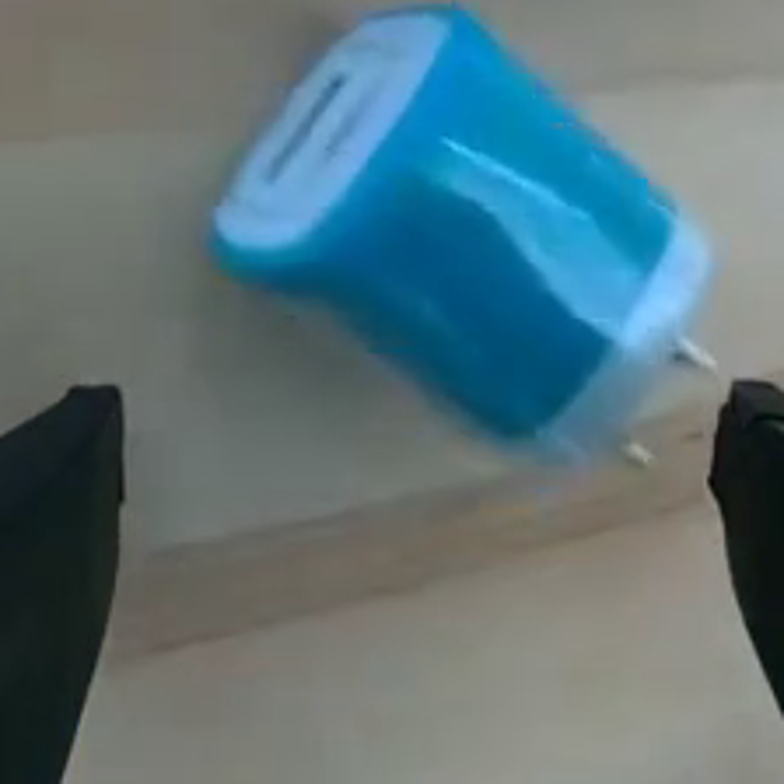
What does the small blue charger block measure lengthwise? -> About 1.7 in, I think.
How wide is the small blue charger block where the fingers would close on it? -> I'd say 1.1 in.
